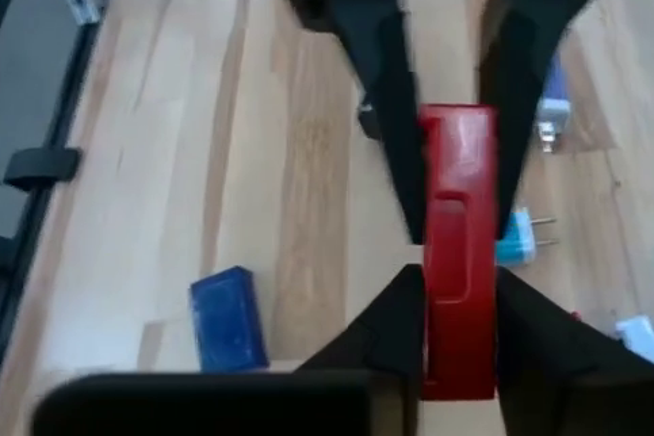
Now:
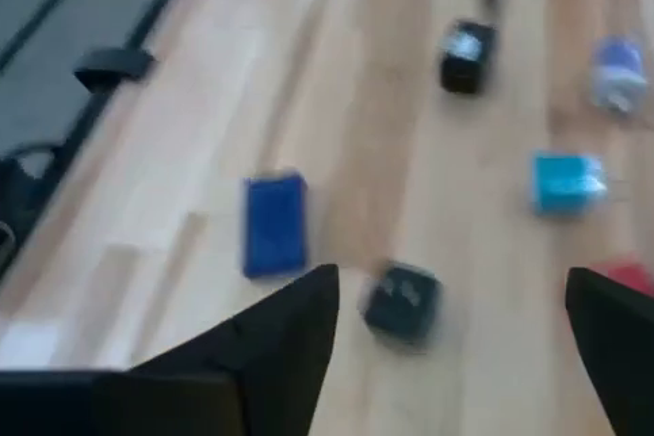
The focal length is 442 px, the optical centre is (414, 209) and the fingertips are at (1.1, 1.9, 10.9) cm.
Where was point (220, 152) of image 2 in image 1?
[162, 250]
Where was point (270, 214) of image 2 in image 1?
[221, 313]
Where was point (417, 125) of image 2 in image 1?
[350, 185]
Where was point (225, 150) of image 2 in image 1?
[166, 251]
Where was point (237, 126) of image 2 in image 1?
[174, 218]
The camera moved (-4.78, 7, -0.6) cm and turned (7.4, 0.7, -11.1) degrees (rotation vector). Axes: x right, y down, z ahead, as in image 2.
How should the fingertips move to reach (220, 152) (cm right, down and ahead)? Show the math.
In image 1: (162, 250)
Lens distortion: small
With the camera's turn undone = (162, 250) rotated by (-7.4, -0.7, 11.1) degrees = (143, 257)
Shift in y = 257 - 152 = 105 px
Pixels from centre = 257 - 209 = 48 px
Depth = (focal length * move down - pixels from centre * move ahead) / shift = (442 * 7 - 48 * (-0.6)) / 105 = (3094 - (-28.8)) / 105 = 3122.8 / 105 = 29.7 cm
Right of the camera: about -13.2 cm
Down from the camera: about -3.9 cm
From the fingertips = (right, down, depth) - fingertips = (-13.2, -3.9, 29.7) - (1.1, 1.9, 10.9) = (-14.3, -5.8, 18.8) cm
Between the fingers? no
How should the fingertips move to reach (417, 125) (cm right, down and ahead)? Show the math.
In image 1: (350, 185)
Lens distortion: small
With the camera's turn undone = (350, 185) rotated by (-7.4, -0.7, 11.1) degrees = (345, 229)
Shift in y = 229 - 125 = 104 px
Pixels from centre = 229 - 209 = 20 px
Depth = (focal length * move down - pixels from centre * move ahead) / shift = (442 * 7 - 20 * (-0.6)) / 104 = (3094 - (-12)) / 104 = 3106 / 104 = 29.9 cm
Right of the camera = (x - centre x) * depth / focal length = (417 - 414) * 29.9 / 442 = 0.2 cm
Down from the camera = (y - centre y) * depth / focal length = (125 - 209) * 29.9 / 442 = -5.7 cm
From the fingertips = (right, down, depth) - fingertips = (0.2, -5.7, 29.9) - (1.1, 1.9, 10.9) = (-0.9, -7.6, 19.0) cm
Between the fingers? no
